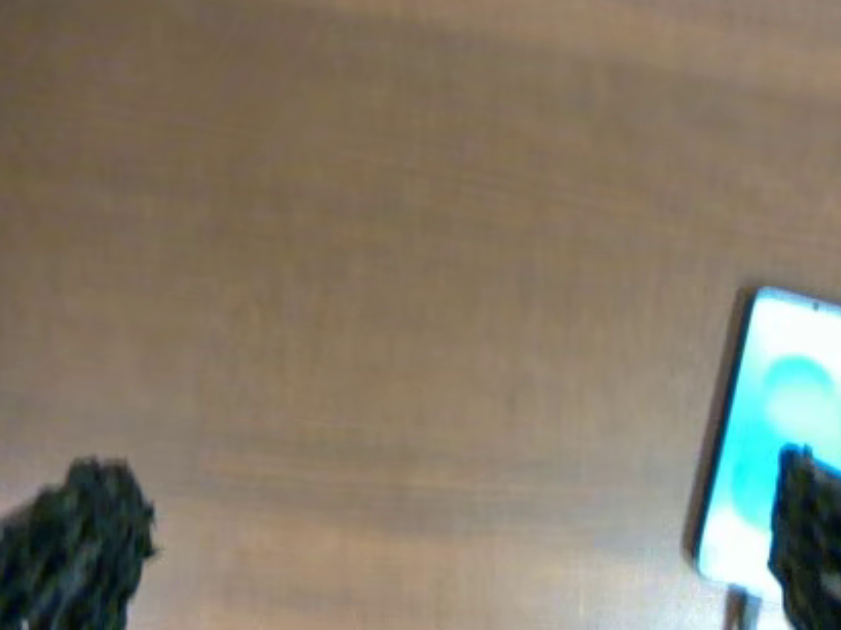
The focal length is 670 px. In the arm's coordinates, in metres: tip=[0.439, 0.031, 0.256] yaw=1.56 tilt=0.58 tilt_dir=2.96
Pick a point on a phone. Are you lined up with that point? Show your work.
Phone: at (805, 336)
Going straight down, the gripper lands at: (408, 380)
Error right in the picture ≈ 0.223 m
Error up in the picture ≈ 0.024 m
Picture right, in the arm's axes = (cos(yaw), sin(yaw)) = (cos(1.56), sin(1.56)) = (0.011, 1.000)
Picture up, in the arm's axes = (-sin(yaw), cos(yaw)) = (-1.000, 0.011)
Move = error right × picture right + error up × picture up = 0.223 × (0.011, 1.000) + 0.024 × (-1.000, 0.011) = (-0.022, 0.223) m
Goal = tip + move = (0.439, 0.031) + (-0.022, 0.223) = (0.417, 0.254) m
Distance to move = √((-0.022)² + 0.223²) = 0.224 m
Lined up (within 0.02 m)? 0.224 ≥ 0.02, so no
